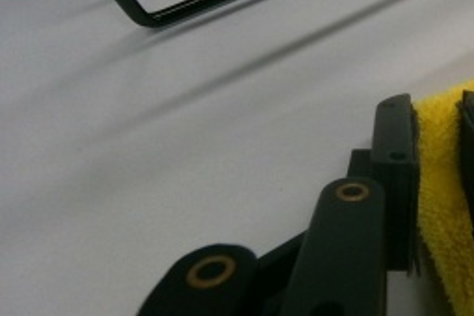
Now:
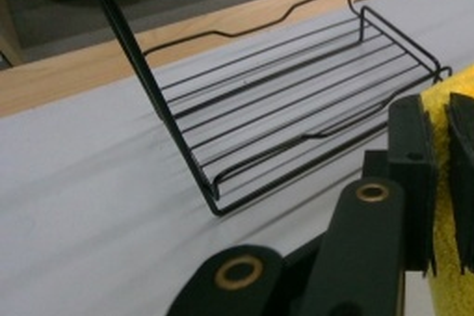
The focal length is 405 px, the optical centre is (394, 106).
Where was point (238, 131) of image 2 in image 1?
out of view
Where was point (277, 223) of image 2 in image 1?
[290, 61]
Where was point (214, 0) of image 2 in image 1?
out of view
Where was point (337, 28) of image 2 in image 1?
out of view
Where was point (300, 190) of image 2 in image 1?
out of view
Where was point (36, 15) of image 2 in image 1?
out of view
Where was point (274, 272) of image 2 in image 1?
on the gripper
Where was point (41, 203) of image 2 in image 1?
out of view
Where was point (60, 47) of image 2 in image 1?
out of view
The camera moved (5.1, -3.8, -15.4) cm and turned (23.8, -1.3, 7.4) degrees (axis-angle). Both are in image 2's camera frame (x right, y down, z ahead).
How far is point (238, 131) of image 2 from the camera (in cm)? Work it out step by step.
Match in image 1: out of view, so can't triangulate
Depth ≈ 32.3 cm
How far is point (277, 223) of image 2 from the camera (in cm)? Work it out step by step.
Match in image 1: (290, 61)
Lens distortion: small
With the camera's turn undone = (290, 61) rotated by (-23.8, 1.3, -7.4) degrees = (301, 247)
Shift in x = 301 − 277 = 24 px
Pixels from centre = 301 − 394 = -93 px
Depth = (focal length × move right − pixels from centre × move ahead) / shift = (405 × 5.1 − (-93) × (-15.4)) / 24 = (2065.5 − 1432.2) / 24 = 633.3 / 24 = 26.4 cm
